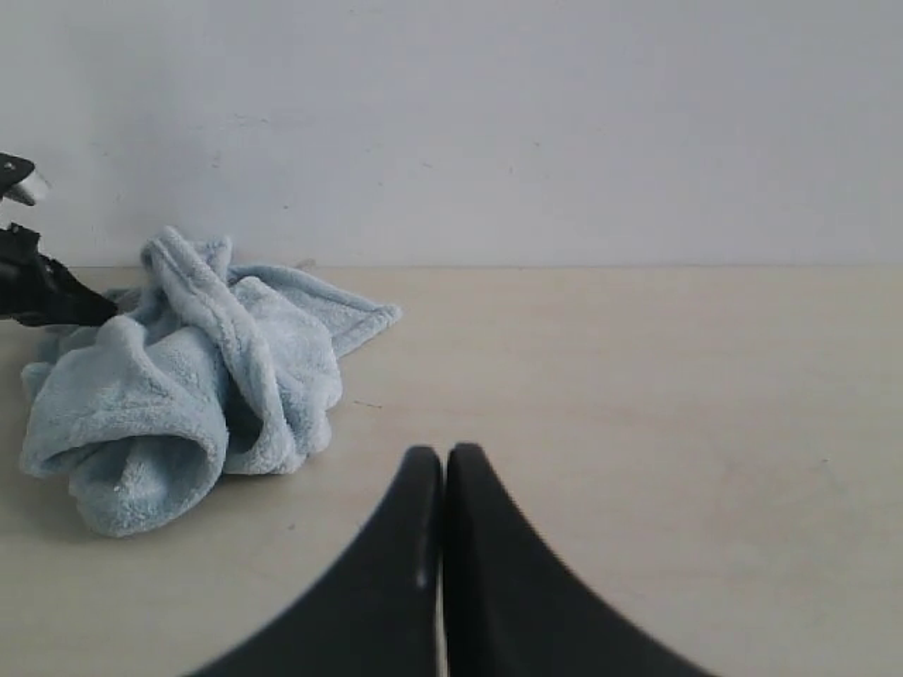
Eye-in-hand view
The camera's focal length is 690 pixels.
Operator: side-to-side offset of the towel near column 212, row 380 from fingertips
Give it in meters. A rough figure will do. Answer in JSON. Count right as positive.
Robot: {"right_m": -0.13}
Operator: What distance along the pointing axis separates the jaws from the towel in meters? A rough figure will do. Answer in JSON.
Robot: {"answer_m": 0.25}
